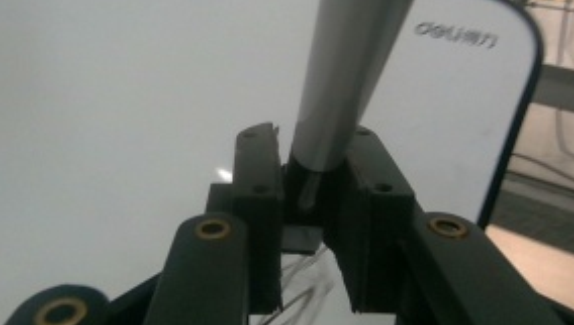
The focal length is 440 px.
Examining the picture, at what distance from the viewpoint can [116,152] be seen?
208 mm

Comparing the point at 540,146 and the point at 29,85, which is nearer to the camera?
the point at 29,85

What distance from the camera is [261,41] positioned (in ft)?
0.671

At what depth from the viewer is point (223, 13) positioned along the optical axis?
219 millimetres

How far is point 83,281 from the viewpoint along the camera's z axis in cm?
18.7

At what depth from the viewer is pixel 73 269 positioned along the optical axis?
19.2 cm

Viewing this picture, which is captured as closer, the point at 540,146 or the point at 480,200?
the point at 480,200

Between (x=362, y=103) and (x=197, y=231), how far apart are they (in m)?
0.034

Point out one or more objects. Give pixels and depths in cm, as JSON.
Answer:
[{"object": "marker", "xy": [362, 23], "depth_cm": 5.6}, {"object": "whiteboard", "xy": [87, 95], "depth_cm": 22.8}]

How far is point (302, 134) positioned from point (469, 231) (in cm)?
3.2

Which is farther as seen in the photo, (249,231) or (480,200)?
(480,200)

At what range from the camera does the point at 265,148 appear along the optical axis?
0.308 ft

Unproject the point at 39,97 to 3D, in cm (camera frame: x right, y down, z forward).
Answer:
(-14.0, -3.7, 23.9)

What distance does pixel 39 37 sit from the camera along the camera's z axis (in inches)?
10.19

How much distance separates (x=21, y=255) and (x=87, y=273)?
0.138ft

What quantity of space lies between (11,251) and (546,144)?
1.891m

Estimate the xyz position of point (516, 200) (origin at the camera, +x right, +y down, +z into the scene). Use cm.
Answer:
(79.1, 13.0, 156.9)

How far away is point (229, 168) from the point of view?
0.611 ft
